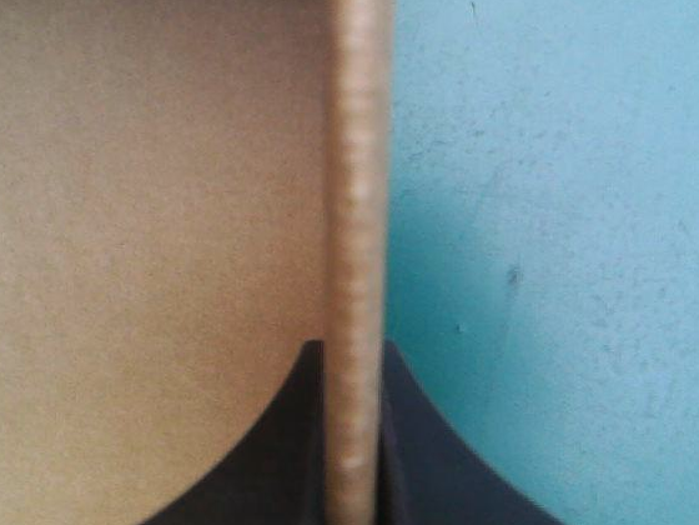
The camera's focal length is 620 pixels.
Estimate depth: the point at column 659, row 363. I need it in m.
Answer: Roughly 0.296 metres from the viewpoint.
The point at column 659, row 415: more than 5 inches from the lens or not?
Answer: yes
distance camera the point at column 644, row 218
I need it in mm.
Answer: Estimated at 300 millimetres.
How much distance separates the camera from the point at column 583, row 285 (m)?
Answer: About 0.305 metres.
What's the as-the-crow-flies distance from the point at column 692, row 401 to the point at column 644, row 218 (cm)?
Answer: I'd say 8.7 centimetres.
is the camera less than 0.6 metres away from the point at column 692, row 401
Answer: yes
